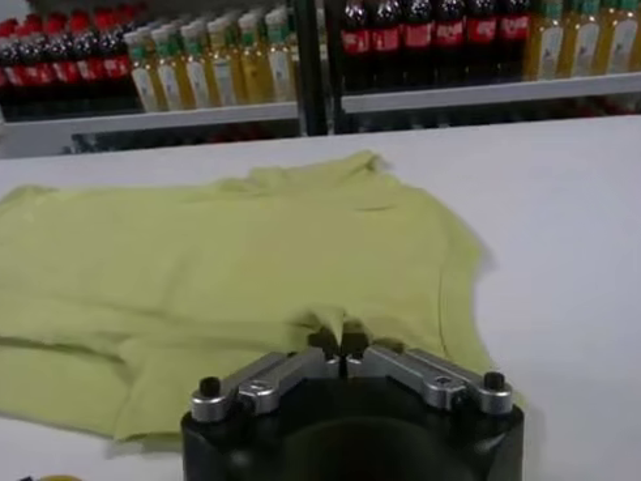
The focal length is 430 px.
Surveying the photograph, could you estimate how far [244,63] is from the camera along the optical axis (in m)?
1.067

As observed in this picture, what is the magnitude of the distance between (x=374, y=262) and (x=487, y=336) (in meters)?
0.108

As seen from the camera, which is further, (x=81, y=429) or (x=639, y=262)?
(x=639, y=262)

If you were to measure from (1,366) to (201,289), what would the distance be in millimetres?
136

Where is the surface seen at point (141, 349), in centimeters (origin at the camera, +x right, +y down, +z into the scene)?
(-11.5, 7.0, 27.8)

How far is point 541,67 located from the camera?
3.204 feet

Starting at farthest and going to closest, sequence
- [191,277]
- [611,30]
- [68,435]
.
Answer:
[611,30]
[191,277]
[68,435]

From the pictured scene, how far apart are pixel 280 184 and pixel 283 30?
69.7cm

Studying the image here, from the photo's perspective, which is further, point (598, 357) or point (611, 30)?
point (611, 30)

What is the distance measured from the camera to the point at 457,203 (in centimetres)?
40.9

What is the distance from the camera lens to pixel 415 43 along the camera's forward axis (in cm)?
99.4

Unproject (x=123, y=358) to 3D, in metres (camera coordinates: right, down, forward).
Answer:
(-0.125, 0.075, 0.275)

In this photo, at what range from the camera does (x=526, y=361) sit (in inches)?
9.66

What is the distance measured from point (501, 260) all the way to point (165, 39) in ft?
3.395

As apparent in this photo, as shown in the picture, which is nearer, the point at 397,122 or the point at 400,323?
the point at 400,323

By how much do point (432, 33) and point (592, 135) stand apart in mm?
587

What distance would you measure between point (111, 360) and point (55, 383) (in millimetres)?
34

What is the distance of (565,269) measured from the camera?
1.015 feet

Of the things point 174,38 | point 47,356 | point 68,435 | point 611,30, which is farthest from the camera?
point 174,38

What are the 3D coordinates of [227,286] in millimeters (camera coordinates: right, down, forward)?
(-71, 36, 335)

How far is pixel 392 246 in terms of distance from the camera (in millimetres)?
358

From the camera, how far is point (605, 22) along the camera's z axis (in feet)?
3.018

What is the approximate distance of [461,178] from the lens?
1.490 feet
